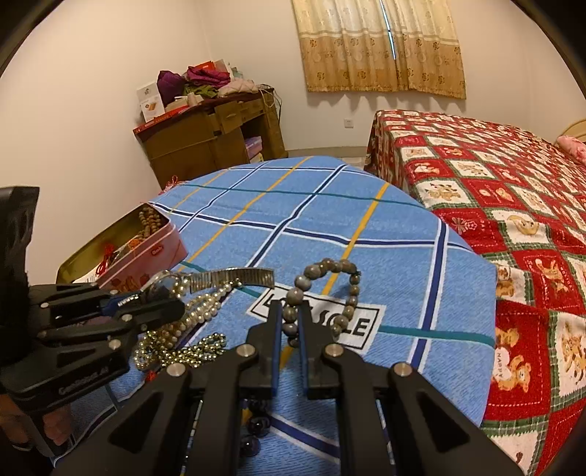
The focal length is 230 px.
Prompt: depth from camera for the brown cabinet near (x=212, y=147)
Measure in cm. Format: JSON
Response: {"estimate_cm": 109.9}

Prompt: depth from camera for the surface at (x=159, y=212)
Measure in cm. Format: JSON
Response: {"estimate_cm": 25.9}

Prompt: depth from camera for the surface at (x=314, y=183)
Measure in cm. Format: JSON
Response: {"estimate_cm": 30.4}

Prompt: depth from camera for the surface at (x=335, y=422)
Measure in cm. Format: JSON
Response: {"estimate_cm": 9.0}

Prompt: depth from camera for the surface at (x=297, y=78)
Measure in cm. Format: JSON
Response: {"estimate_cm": 163.1}

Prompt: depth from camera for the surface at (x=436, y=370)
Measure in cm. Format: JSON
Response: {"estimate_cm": 8.7}

